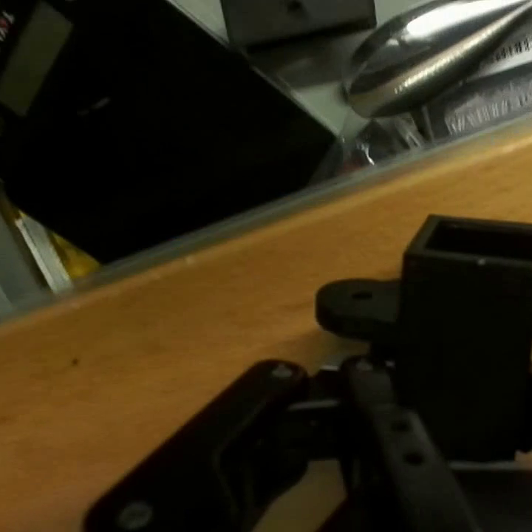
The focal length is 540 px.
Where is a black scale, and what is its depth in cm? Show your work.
Position in the image: (137, 135)
Edge pixels: (53, 229), (200, 27)
Size in pixels = sqrt((200 - 53)**2 + (229 - 27)**2) = 250 px
Physical size ~ 14.5 cm
Depth = focal length * physical size / size in pixels = 540 * 14.5 / 250 = 31.3 cm
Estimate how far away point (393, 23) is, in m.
0.289
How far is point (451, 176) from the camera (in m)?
0.172
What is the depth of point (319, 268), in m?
0.190
